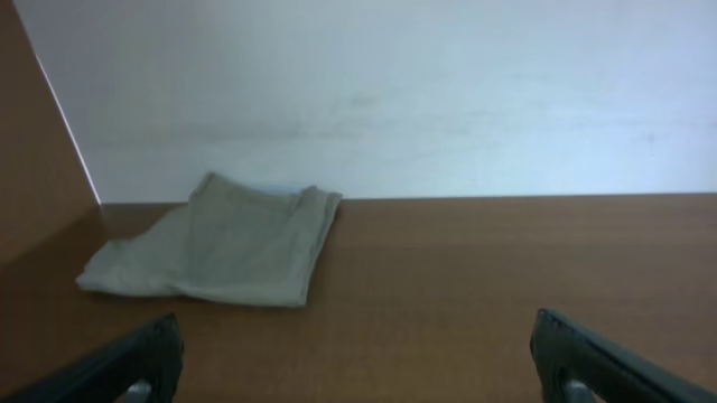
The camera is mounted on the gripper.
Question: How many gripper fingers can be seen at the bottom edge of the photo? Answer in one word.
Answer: Two

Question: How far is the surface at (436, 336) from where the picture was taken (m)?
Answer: 0.365 m

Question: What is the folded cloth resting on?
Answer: The cloth is resting on a brown wooden surface.

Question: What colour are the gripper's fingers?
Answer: Black

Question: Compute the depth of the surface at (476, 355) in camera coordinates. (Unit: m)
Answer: 0.342 m

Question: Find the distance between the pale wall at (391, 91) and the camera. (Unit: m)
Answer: 0.567 m

